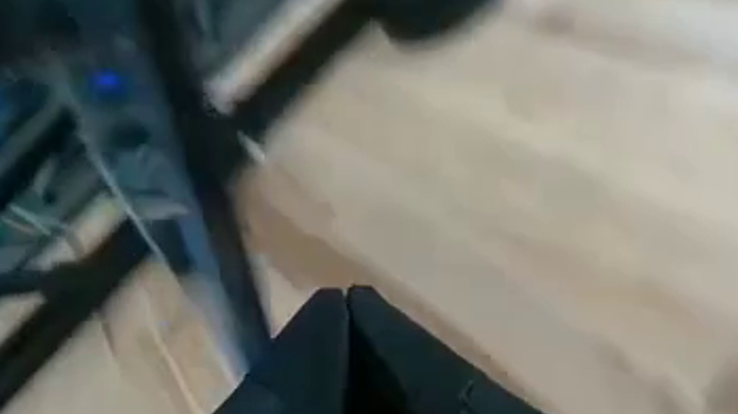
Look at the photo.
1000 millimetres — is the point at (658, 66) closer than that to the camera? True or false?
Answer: True
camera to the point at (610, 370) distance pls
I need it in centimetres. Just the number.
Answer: 37
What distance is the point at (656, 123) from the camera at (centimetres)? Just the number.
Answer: 45
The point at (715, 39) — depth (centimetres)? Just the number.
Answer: 47
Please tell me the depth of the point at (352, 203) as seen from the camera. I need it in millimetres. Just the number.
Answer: 562
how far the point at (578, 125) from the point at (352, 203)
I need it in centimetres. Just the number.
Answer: 18
